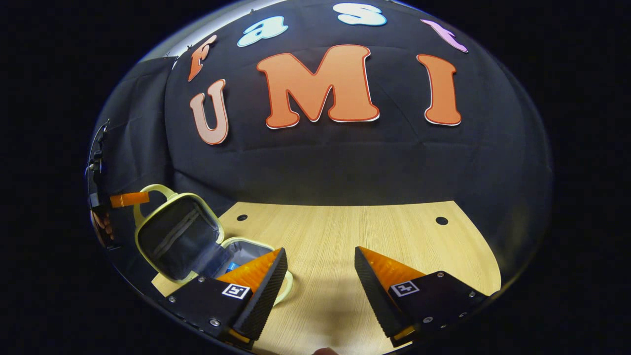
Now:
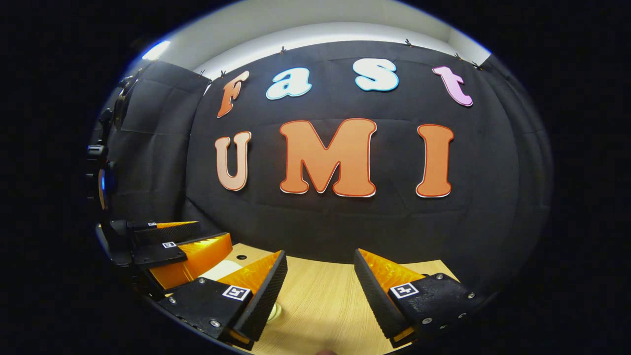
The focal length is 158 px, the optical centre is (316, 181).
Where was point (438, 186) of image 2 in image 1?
[448, 113]
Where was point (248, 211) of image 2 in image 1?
[237, 162]
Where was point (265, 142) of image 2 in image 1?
[242, 84]
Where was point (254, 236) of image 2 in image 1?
[250, 188]
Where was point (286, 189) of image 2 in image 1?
[273, 125]
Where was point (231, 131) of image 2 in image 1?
[204, 87]
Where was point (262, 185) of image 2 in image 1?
[246, 128]
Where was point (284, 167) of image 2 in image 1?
[267, 102]
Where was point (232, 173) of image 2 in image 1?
[213, 126]
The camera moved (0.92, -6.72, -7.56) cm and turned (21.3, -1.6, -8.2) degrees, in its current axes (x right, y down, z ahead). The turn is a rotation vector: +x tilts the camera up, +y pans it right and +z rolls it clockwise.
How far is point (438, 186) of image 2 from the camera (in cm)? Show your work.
In image 1: (448, 113)
Lens distortion: too large to triangulate
Estimated depth ≈ 44.9 cm
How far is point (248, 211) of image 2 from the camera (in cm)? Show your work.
In image 1: (237, 162)
Lens distortion: too large to triangulate
Estimated depth ≈ 68.1 cm
